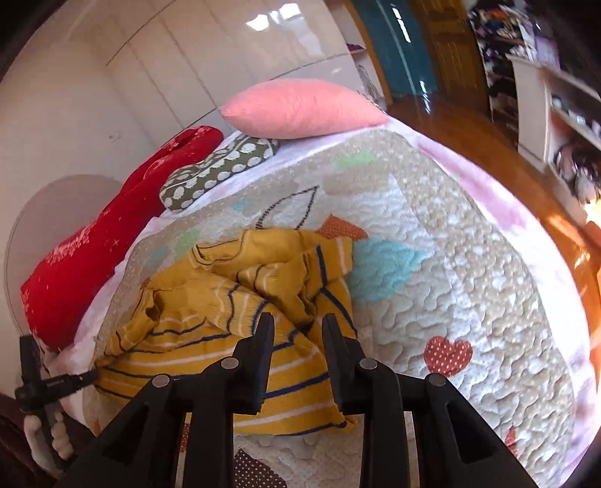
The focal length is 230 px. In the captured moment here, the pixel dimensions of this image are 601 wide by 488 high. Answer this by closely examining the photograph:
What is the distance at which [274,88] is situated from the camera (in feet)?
1.46

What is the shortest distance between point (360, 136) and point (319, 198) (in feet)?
0.84

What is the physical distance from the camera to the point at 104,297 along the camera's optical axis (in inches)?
23.40

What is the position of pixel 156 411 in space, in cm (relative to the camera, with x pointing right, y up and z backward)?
(-4.2, -4.6, -4.8)

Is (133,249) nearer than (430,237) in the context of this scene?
No

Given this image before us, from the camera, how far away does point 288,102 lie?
0.44 meters

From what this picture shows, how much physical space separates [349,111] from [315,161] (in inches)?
7.21

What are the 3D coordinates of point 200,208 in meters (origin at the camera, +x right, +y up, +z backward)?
(-0.283, 0.148, -0.632)

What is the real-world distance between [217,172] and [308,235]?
48.4 cm

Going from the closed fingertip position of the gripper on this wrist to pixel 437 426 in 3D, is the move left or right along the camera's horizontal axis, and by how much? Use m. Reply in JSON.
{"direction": "right", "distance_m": 0.039}

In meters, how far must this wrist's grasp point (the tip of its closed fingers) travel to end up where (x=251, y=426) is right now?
0.10

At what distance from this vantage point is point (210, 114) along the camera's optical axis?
179.3 centimetres

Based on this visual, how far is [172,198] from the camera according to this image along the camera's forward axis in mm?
647

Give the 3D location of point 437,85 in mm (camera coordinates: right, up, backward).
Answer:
(1785, 2178, -1867)

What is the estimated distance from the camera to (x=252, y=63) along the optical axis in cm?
142.5

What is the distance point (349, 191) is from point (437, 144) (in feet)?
0.69

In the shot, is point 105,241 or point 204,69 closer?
point 105,241

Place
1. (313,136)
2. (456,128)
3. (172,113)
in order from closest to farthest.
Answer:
(313,136)
(456,128)
(172,113)

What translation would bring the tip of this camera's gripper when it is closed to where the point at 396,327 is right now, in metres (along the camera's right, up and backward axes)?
(0.093, -0.028, -0.065)

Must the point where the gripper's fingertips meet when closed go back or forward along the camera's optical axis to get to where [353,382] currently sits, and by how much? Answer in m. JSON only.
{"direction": "back", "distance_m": 0.060}

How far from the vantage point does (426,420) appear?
50 millimetres

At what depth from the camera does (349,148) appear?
0.47m

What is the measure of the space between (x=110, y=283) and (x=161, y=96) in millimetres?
2029

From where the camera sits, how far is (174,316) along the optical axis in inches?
11.90

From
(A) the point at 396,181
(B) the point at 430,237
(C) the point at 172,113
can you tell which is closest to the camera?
(B) the point at 430,237

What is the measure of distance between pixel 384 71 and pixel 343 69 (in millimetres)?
988

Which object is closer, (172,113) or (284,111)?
(284,111)
